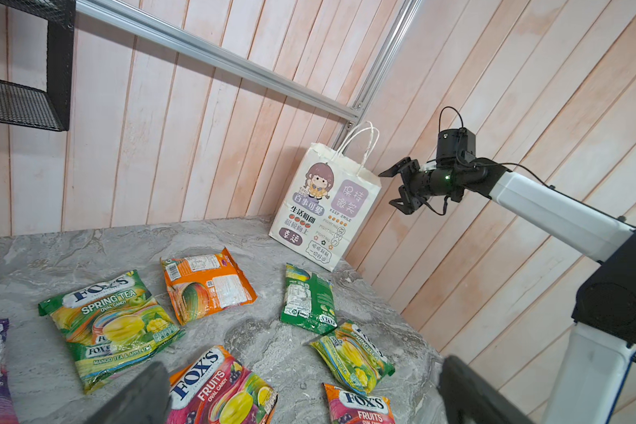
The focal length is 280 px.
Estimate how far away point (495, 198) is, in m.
0.484
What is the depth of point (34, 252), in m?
0.456
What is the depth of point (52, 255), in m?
0.465
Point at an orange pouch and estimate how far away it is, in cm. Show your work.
Position in the image: (209, 285)
Opposite edges: (168, 293), (241, 270)
Size in pixels = sqrt((241 - 168)^2 + (293 - 270)^2) = 77 px
True size: about 13.9 cm
Distance from the camera = focal length * true size / size in pixels = 280 * 13.9 / 77 = 50.5 cm
